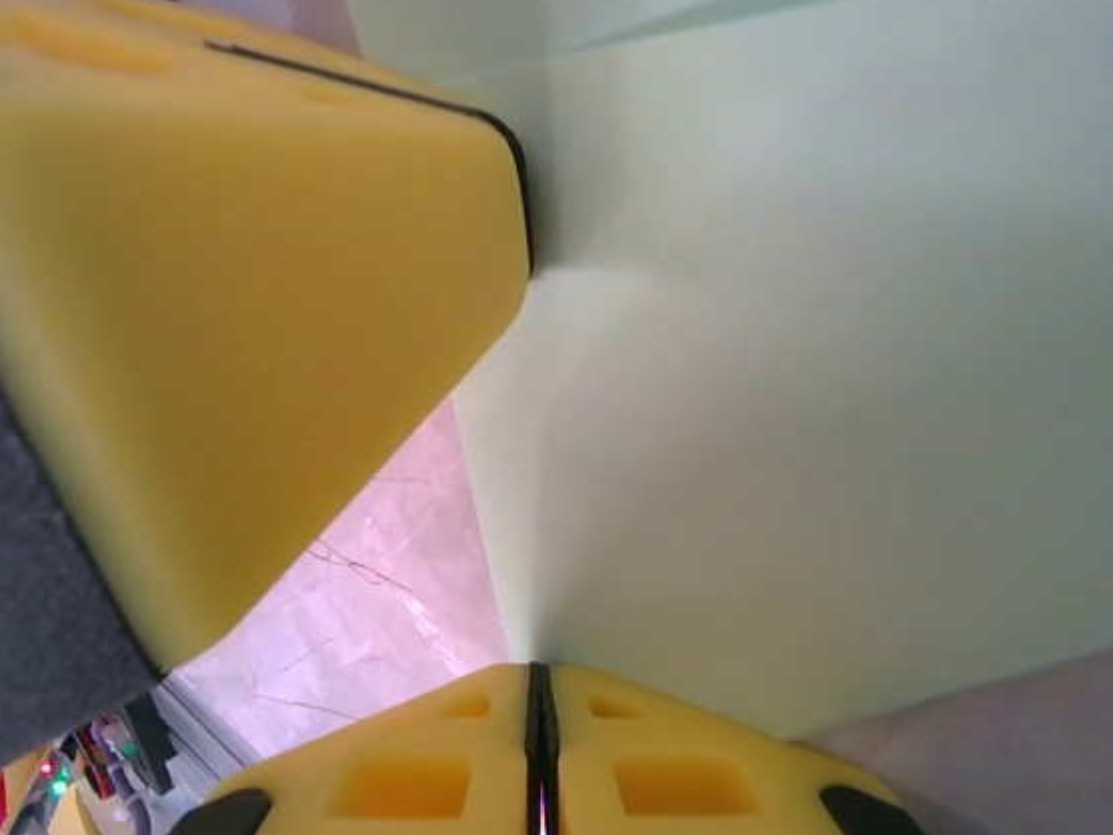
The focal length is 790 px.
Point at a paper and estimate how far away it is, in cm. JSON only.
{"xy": [823, 429], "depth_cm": 5.6}
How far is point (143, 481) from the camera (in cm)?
4.1
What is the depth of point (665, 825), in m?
0.06
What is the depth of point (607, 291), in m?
0.06
